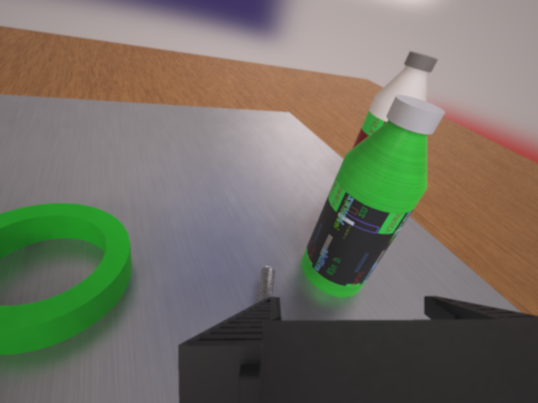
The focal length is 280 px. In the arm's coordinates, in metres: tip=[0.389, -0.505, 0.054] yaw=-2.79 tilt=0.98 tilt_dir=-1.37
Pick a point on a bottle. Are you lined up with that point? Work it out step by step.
Bottle: pixel (371, 199)
Going straight down, the gripper lands at: (308, 370)
Offset right in the image ≈ 0.019 m
Offset up in the image ≈ 0.064 m
Image right, in the arm's axes = (cos(yaw), sin(yaw)) = (cos(-2.79), sin(-2.79)) = (-0.939, -0.344)
Image up, in the arm's axes = (-sin(yaw), cos(yaw)) = (0.344, -0.939)
Move = offset right × image right + offset up × image up = 0.019 × (-0.939, -0.344) + 0.064 × (0.344, -0.939) = (0.004, -0.067) m
New position = tip + move = (0.389, -0.505) + (0.004, -0.067) = (0.393, -0.572) m
Length of the move = √(0.004² + (-0.067)²) = 0.067 m
Lined up (within 0.02 m)? 0.067 ≥ 0.02, so no
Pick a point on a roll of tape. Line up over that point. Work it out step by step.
Roll of tape: pixel (76, 301)
Going straight down, the gripper lands at: (308, 370)
Offset right in the image ≈ -0.146 m
Offset up in the image ≈ 0.013 m
Image right, in the arm's axes = (cos(yaw), sin(yaw)) = (cos(-2.79), sin(-2.79)) = (-0.939, -0.344)
Image up, in the arm's axes = (-sin(yaw), cos(yaw)) = (0.344, -0.939)
Move = offset right × image right + offset up × image up = -0.146 × (-0.939, -0.344) + 0.013 × (0.344, -0.939) = (0.142, 0.038) m
New position = tip + move = (0.389, -0.505) + (0.142, 0.038) = (0.531, -0.467) m
Length of the move = √(0.142² + 0.038²) = 0.147 m
Already lined up (within 0.02 m)? 0.147 ≥ 0.02, so no
